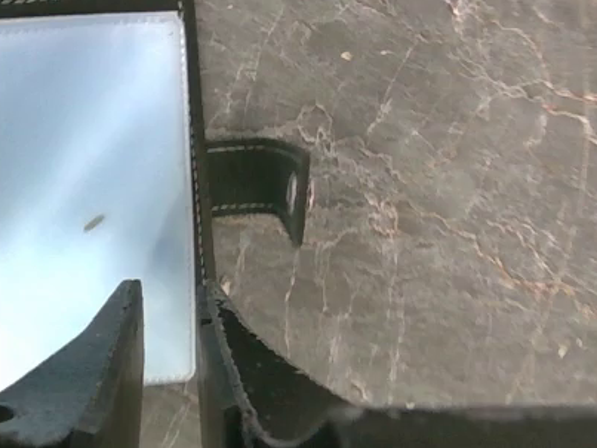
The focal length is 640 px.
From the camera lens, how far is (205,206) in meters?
0.174

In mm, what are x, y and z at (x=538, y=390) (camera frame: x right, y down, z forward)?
(76, 54, 227)

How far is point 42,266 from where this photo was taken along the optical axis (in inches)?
6.26

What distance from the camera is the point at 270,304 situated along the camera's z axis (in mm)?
187

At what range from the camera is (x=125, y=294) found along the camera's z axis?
0.128m

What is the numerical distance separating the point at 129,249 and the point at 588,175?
151 mm

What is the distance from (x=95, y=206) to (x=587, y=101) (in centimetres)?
16.0

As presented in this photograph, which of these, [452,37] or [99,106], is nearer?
[99,106]

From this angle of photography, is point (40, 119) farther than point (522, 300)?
No

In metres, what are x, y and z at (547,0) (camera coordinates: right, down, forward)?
(0.075, -0.069, 0.214)

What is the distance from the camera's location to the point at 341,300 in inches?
7.72

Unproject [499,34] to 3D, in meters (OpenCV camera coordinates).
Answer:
(0.060, -0.058, 0.209)

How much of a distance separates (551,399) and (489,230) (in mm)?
62

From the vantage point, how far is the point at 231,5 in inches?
6.89

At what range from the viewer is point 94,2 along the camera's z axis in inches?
6.25

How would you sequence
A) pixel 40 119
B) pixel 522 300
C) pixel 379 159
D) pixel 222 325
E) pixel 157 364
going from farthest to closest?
1. pixel 522 300
2. pixel 379 159
3. pixel 157 364
4. pixel 40 119
5. pixel 222 325

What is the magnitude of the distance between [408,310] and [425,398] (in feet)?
0.095

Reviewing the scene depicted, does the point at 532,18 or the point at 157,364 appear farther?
the point at 532,18

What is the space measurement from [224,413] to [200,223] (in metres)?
0.102

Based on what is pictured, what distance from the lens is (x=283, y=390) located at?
0.085 metres

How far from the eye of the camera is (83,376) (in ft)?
0.280

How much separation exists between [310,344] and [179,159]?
0.068 m

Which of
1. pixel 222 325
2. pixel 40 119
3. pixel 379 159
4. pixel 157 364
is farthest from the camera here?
pixel 379 159
